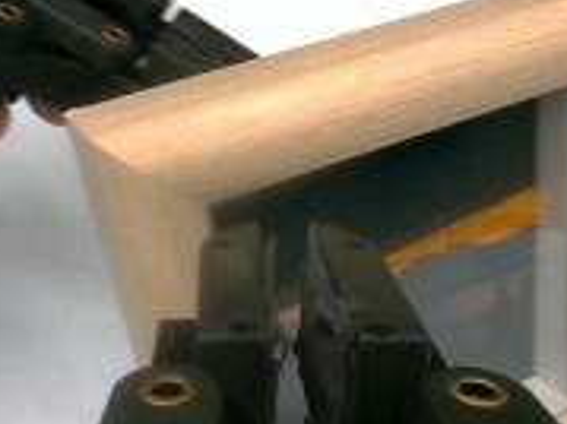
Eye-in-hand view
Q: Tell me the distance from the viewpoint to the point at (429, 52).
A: 12.8 cm.
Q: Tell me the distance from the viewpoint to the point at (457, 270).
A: 16.5 cm.
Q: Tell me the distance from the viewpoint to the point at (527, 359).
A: 18.3 cm.
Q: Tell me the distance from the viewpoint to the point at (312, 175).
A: 13.3 cm.
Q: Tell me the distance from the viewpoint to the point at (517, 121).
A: 15.6 cm.
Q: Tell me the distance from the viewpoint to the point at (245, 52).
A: 16.0 cm.
